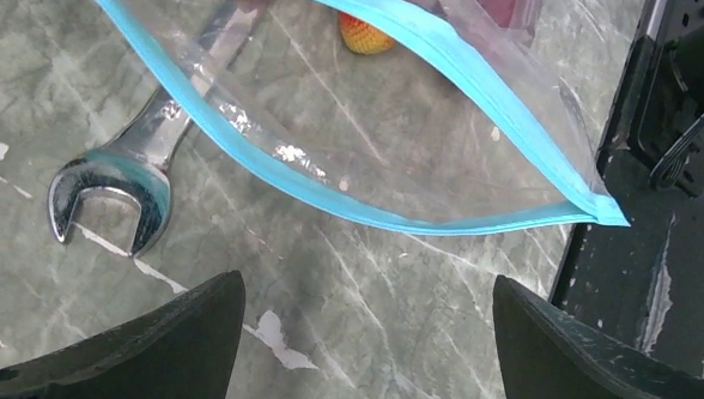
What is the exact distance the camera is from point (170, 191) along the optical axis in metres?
0.222

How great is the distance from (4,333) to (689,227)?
1.292ft

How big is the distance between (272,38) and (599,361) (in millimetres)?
233

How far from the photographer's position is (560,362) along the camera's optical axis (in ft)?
0.284

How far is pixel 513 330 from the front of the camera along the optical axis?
0.120m

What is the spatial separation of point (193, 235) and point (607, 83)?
305 mm

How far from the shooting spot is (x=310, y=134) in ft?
0.858

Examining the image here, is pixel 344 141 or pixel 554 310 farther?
pixel 344 141

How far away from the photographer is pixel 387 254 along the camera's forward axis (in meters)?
0.257

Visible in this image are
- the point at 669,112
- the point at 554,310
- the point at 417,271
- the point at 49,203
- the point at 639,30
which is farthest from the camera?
the point at 639,30

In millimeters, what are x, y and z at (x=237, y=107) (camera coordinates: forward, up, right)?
(251, 43, -53)

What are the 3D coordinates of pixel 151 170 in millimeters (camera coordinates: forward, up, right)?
(222, 12, -83)

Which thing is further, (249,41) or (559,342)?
(249,41)

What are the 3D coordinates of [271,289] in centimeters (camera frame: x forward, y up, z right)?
(23.0, -4.0, -3.5)

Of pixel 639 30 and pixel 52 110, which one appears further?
pixel 639 30

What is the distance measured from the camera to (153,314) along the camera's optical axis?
10.9 centimetres

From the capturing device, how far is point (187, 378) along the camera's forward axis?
108mm

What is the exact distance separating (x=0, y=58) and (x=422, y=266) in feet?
0.667

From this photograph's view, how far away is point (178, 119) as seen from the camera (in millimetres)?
235

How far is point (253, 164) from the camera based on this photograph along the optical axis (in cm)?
18.9

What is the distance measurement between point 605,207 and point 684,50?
0.846ft

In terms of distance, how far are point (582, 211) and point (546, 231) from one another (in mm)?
117

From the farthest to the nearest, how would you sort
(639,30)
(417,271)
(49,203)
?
(639,30), (417,271), (49,203)
